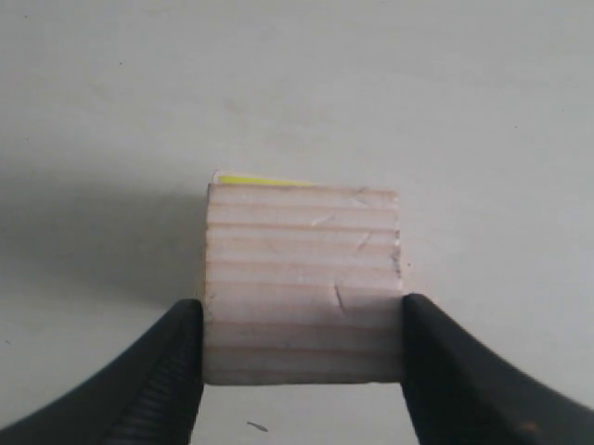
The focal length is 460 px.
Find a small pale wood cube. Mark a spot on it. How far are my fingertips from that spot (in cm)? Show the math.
Where the fingertips would meet: at (301, 333), depth ≈ 12.0 cm
Small pale wood cube: at (303, 283), depth ≈ 10.7 cm
Ahead = object depth - fingertip depth = 10.7 - 12.0 = -1.3 cm
Right of the fingertips ≈ 0.0 cm
Down from the fingertips ≈ -1.5 cm
Total distance = √(ahead² + right² + down²) = √((-1.3)² + 0.0² + (-1.5)²) = 2.0 cm
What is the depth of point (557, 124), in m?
0.330
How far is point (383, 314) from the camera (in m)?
0.107
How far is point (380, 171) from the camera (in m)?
0.318
